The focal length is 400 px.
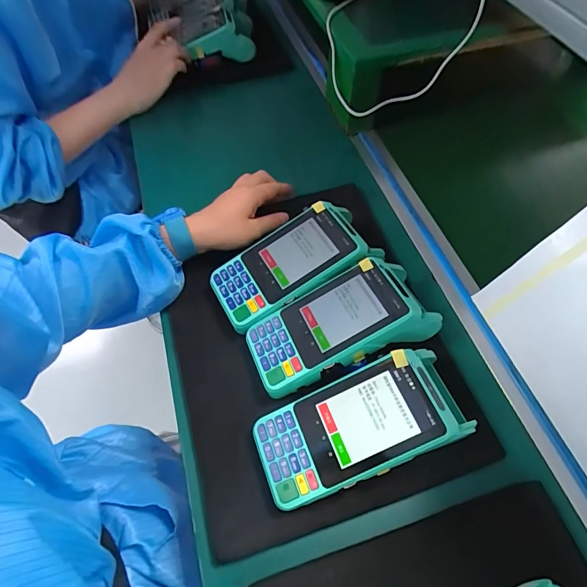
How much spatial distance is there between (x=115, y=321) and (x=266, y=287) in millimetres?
173

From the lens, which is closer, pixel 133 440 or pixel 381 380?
pixel 381 380

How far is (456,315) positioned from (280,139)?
0.489m

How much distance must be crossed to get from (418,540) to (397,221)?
0.327 meters

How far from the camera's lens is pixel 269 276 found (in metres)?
0.389

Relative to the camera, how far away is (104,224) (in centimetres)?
38.2

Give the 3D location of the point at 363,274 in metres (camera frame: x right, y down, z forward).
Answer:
(0.064, -0.017, 0.366)

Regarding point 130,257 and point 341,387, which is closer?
point 341,387

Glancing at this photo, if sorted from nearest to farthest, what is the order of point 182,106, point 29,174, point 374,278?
point 374,278
point 29,174
point 182,106

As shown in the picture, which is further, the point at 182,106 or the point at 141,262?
the point at 182,106

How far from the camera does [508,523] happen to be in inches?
11.99

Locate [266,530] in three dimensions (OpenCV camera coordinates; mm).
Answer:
(-21, 183, 308)

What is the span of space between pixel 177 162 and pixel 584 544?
802 millimetres

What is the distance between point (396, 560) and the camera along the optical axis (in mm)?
299

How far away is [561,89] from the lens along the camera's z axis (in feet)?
2.115

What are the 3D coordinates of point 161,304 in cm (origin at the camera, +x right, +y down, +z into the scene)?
(-13.4, 1.1, 40.3)

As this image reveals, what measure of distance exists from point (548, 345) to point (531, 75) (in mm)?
434

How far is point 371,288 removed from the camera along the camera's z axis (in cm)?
35.6

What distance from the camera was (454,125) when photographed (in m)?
0.628

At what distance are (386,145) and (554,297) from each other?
0.352m

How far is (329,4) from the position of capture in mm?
463

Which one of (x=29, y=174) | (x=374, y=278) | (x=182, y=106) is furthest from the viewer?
(x=182, y=106)

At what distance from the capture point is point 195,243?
419mm
